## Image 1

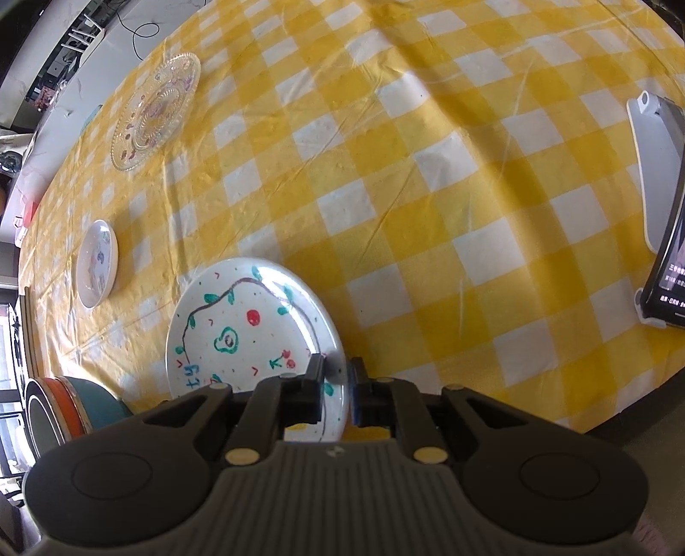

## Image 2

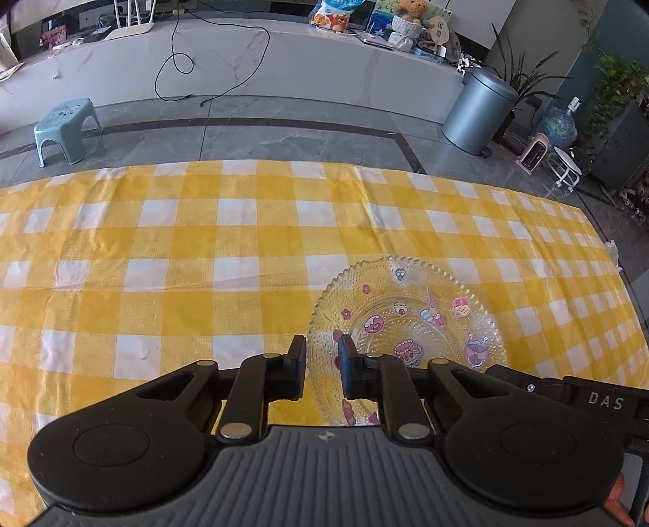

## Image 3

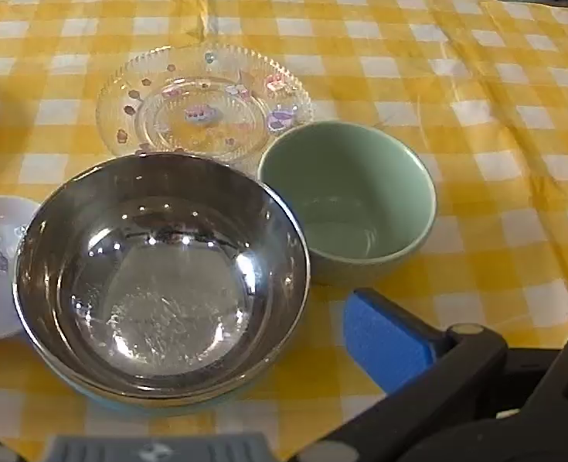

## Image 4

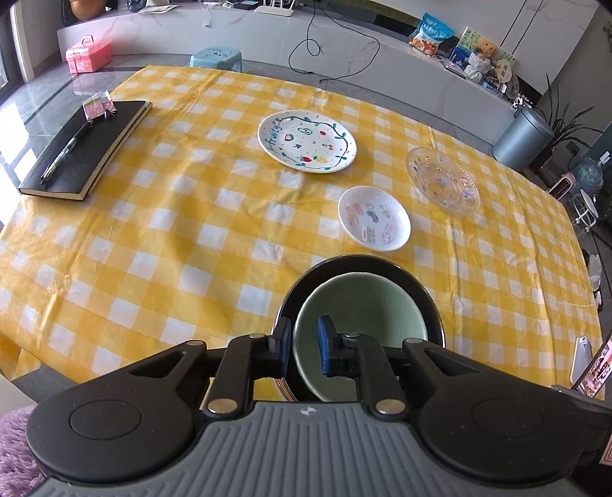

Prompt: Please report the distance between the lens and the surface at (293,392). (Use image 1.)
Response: about 97 mm

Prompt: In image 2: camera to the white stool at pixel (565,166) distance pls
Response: about 1422 mm

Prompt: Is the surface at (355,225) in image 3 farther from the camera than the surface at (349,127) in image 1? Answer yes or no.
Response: yes

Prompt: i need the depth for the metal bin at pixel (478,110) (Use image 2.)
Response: about 1092 mm

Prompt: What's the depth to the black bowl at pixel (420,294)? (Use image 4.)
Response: about 198 mm

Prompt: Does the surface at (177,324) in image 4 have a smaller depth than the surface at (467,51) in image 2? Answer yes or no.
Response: yes

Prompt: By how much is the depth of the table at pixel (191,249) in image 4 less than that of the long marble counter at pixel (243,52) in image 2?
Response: 618 mm

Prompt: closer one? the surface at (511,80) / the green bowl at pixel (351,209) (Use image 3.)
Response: the green bowl at pixel (351,209)

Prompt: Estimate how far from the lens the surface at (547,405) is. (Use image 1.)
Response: about 134 mm

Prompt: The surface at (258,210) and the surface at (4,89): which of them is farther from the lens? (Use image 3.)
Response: the surface at (4,89)

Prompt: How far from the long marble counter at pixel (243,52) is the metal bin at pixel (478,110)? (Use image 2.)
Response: about 1019 mm

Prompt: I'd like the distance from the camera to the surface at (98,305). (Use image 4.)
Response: about 230 mm

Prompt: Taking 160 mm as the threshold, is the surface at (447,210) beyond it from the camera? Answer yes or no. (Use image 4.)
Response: yes

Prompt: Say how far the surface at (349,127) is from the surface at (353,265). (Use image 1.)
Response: about 91 mm

